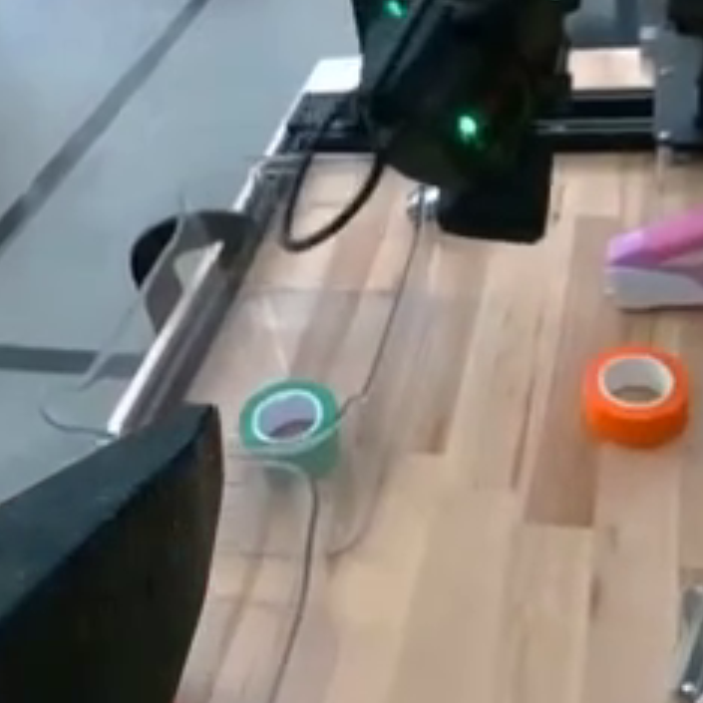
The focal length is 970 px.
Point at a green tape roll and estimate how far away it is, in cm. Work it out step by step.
Location: (291, 414)
Edges: (240, 429), (336, 429)
Apparent size = 336 − 240 = 96 px
Actual size ≈ 6.0 cm
Distance from the camera = focal length × actual size ÷ apparent size = 970 × 6.0 ÷ 96 = 60.6 cm
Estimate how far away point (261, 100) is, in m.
2.891
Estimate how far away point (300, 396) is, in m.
0.588
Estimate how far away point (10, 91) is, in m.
3.243
